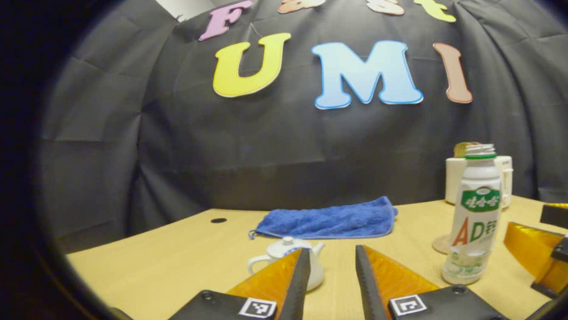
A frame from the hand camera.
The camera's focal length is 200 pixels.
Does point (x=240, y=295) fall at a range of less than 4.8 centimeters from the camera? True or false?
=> false
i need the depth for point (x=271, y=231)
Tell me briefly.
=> From the lens, point (x=271, y=231) is about 47.8 centimeters away.
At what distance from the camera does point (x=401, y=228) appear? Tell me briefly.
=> The camera's distance to point (x=401, y=228) comes out to 41.1 centimeters.
